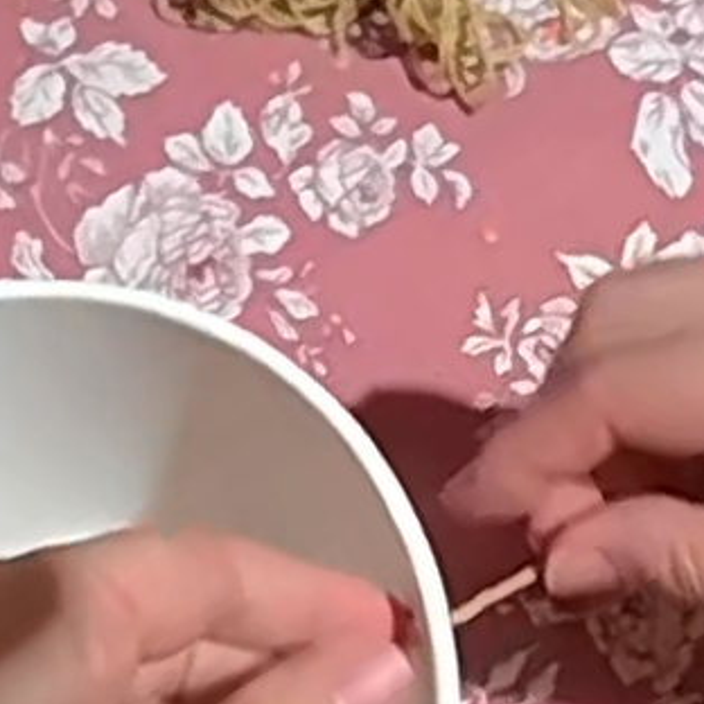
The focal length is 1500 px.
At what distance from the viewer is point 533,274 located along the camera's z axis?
0.44 meters

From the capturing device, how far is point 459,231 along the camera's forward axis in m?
0.45

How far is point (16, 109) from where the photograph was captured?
18.94 inches

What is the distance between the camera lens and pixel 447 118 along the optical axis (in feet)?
1.53

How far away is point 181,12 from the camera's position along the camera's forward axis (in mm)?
490

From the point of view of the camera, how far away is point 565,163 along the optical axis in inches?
17.91

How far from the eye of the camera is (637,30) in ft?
1.55

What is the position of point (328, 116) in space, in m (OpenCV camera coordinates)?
(-0.008, -0.075, 0.471)

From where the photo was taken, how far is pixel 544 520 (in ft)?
1.00

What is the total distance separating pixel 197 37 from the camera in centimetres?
48.7
